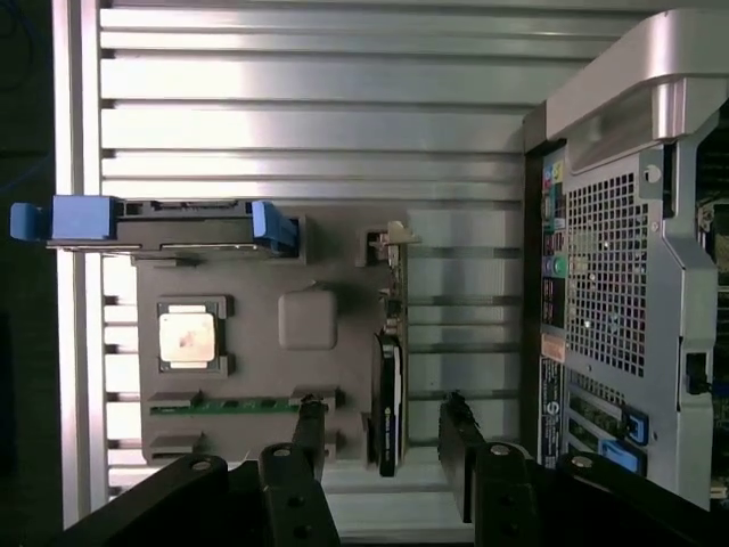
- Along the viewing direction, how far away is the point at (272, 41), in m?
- 0.362 m
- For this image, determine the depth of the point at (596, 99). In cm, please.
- 25.0 cm
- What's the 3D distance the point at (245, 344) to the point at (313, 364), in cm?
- 5.7 cm
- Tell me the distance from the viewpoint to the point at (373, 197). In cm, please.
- 36.8 cm
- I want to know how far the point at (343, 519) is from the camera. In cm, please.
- 37.8 cm
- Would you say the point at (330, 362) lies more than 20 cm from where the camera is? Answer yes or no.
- Yes
